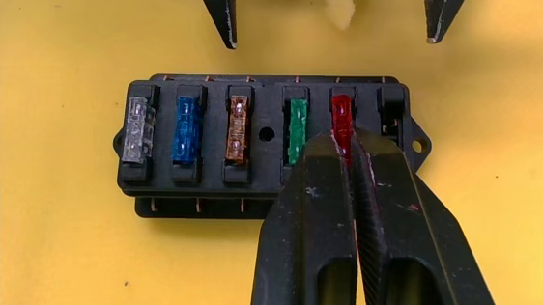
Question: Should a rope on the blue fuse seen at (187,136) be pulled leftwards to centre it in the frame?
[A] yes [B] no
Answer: B

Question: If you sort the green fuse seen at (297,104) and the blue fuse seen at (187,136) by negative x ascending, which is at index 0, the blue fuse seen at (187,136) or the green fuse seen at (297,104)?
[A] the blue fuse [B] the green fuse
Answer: B

